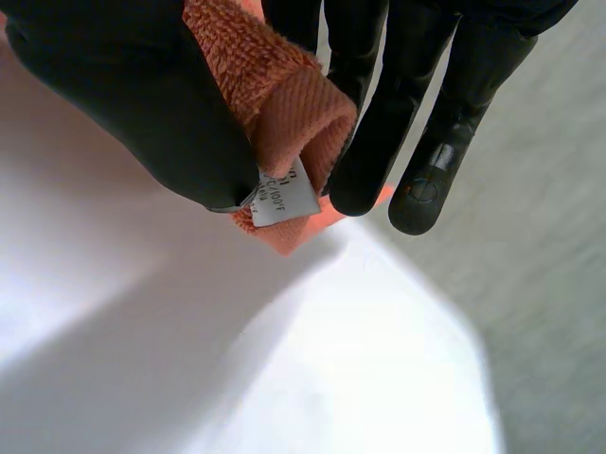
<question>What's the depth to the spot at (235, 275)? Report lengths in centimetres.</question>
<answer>About 34.6 centimetres</answer>
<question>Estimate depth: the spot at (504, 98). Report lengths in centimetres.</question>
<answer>About 51.3 centimetres</answer>
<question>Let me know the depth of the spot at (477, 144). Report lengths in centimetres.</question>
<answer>About 54.0 centimetres</answer>
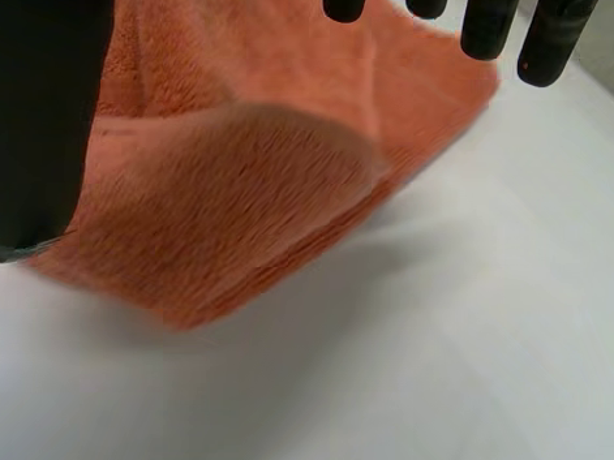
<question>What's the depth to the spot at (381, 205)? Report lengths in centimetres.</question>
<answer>About 24.4 centimetres</answer>
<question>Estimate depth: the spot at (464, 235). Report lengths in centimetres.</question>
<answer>About 25.9 centimetres</answer>
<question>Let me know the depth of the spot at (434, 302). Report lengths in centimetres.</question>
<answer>About 21.8 centimetres</answer>
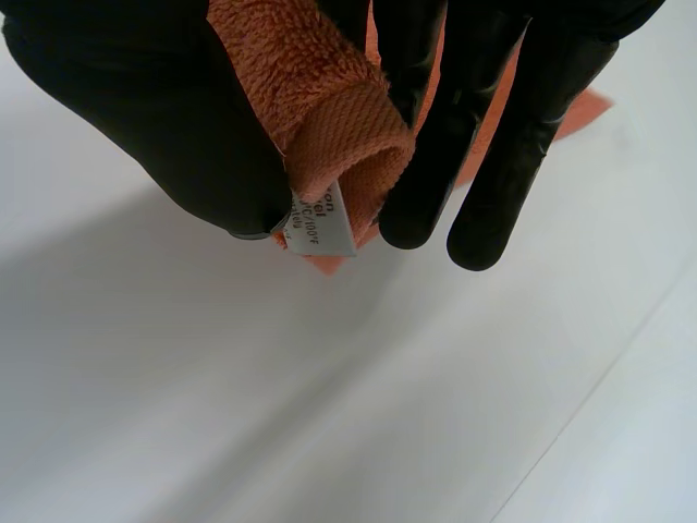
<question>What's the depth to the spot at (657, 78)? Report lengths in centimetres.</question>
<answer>About 37.1 centimetres</answer>
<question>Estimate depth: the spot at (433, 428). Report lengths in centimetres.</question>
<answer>About 21.8 centimetres</answer>
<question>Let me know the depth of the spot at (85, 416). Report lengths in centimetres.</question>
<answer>About 16.7 centimetres</answer>
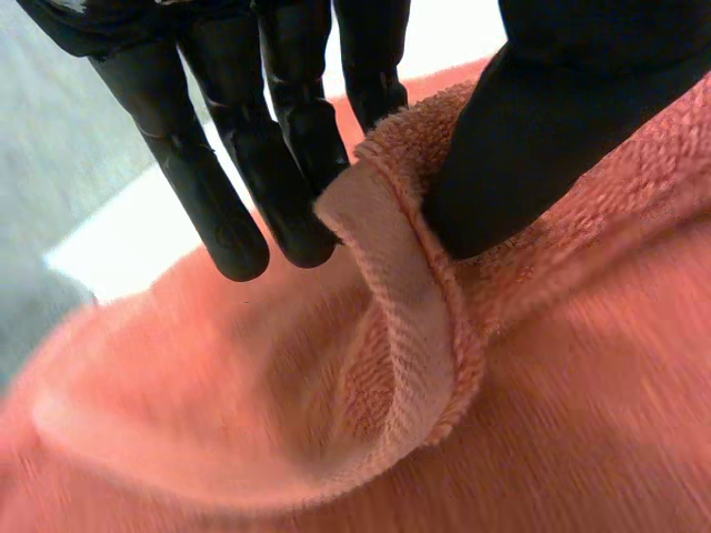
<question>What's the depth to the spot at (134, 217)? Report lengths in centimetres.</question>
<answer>About 43.0 centimetres</answer>
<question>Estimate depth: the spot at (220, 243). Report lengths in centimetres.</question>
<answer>About 11.9 centimetres</answer>
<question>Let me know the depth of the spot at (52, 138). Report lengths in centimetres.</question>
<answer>About 50.3 centimetres</answer>
